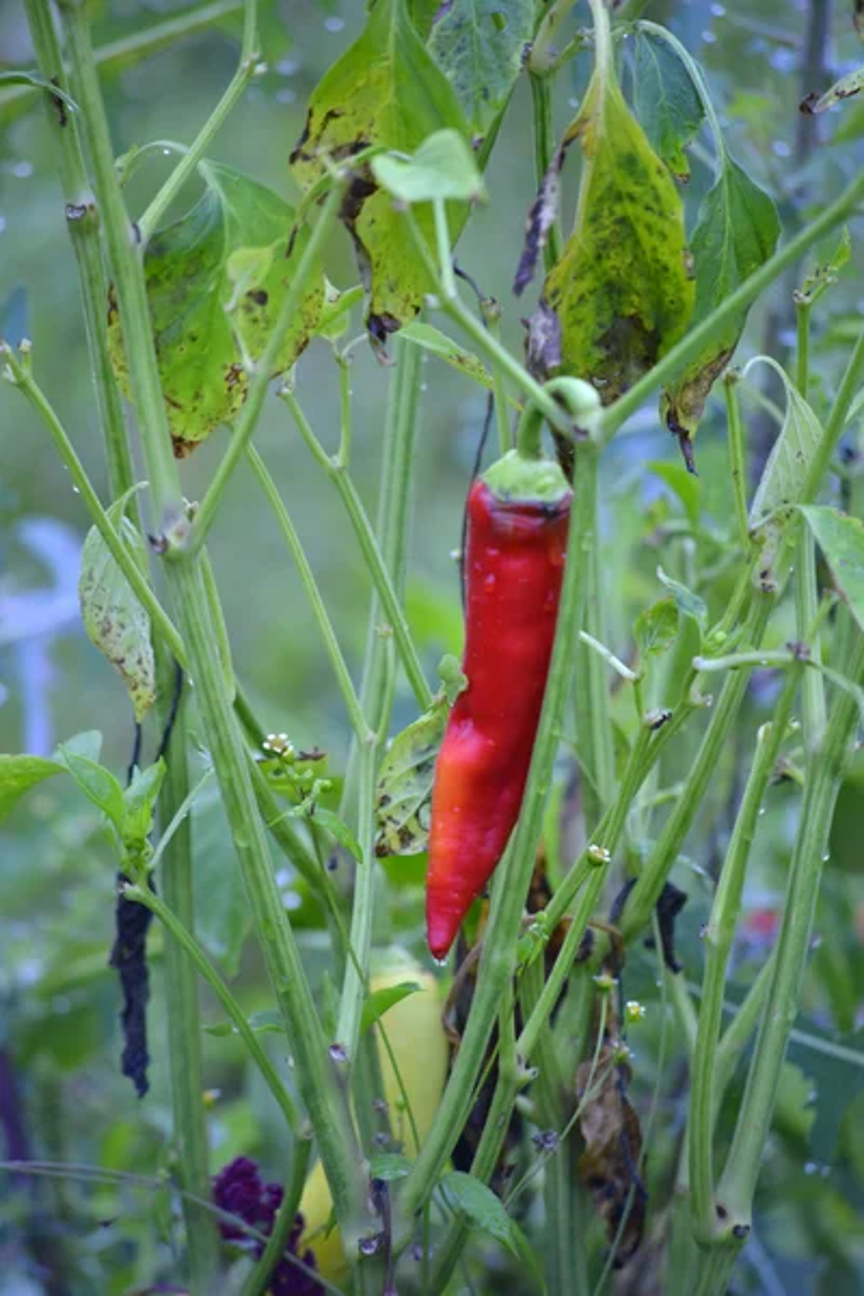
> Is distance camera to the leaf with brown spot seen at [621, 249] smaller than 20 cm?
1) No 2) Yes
1
